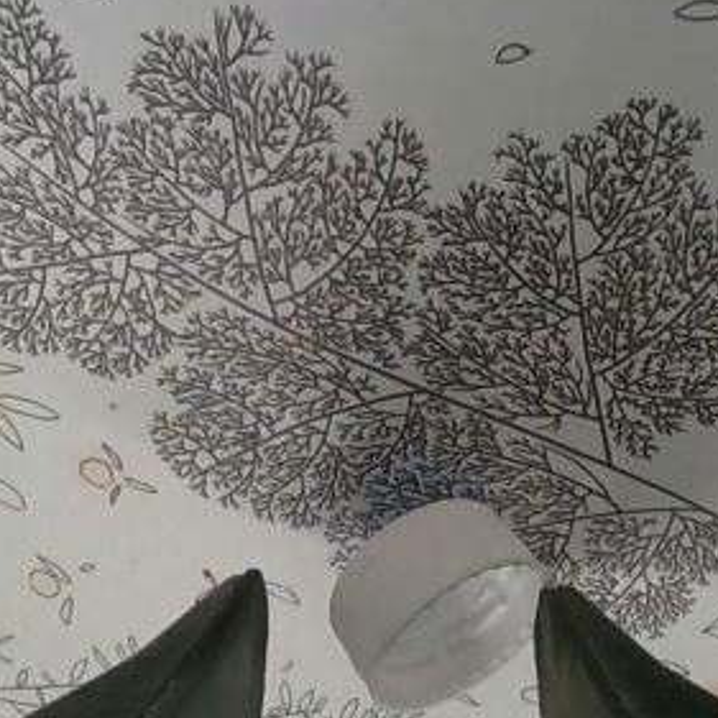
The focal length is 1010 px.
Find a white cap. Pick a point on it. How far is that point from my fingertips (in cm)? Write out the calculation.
Where the fingertips would meet: at (399, 600), depth ≈ 14.9 cm
White cap: at (433, 599), depth ≈ 13.7 cm
Forward = object depth − fingertip depth = 13.7 − 14.9 = -1.2 cm
Right of the fingertips ≈ 0.5 cm
Down from the fingertips ≈ -0.2 cm
Distance = √(forward² + right² + down²) = √((-1.2)² + 0.5² + (-0.2)²) = 1.3 cm
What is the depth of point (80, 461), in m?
0.159
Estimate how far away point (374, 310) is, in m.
0.137
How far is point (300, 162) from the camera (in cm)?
12.7
